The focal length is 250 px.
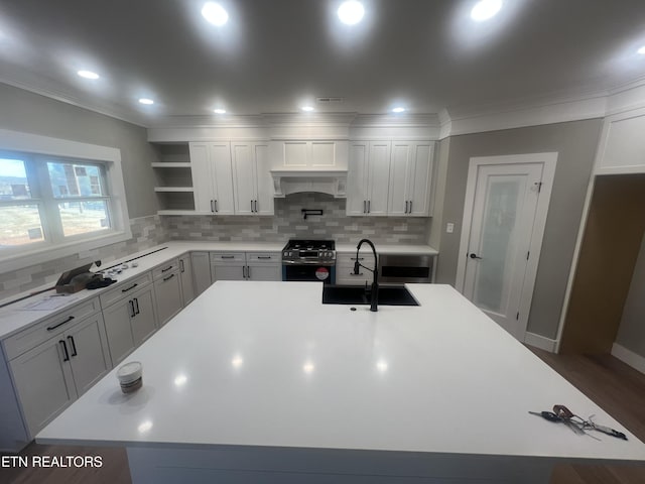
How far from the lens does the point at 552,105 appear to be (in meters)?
2.34

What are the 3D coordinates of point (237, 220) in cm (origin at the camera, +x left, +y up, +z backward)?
(135, 34, -391)

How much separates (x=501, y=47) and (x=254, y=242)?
3478 mm

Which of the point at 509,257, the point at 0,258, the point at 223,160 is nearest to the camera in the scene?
the point at 0,258

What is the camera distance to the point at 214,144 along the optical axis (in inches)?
135

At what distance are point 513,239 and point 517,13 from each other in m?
2.17

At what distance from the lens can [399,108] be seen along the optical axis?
2939 mm

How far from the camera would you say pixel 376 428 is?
854 millimetres

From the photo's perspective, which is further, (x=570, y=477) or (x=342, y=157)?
(x=342, y=157)

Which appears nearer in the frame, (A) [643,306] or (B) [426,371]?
(B) [426,371]

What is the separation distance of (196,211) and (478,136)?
12.4ft

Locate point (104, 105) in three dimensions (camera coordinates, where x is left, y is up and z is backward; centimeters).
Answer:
(234, 147, -265)

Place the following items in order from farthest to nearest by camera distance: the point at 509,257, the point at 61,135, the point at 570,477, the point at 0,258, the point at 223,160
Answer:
the point at 223,160 → the point at 509,257 → the point at 61,135 → the point at 0,258 → the point at 570,477

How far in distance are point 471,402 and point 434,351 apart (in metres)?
0.31

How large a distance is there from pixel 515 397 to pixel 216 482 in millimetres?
1269

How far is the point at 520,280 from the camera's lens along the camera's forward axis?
2725 mm

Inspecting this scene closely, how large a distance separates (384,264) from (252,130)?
102 inches

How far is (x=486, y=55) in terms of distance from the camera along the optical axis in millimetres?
1704

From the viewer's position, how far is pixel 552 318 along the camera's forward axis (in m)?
2.60

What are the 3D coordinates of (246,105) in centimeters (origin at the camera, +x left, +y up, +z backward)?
(87, 156, -283)

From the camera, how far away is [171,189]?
348 centimetres

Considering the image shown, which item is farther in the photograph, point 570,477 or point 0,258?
point 0,258

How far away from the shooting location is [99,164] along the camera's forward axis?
2.81 meters
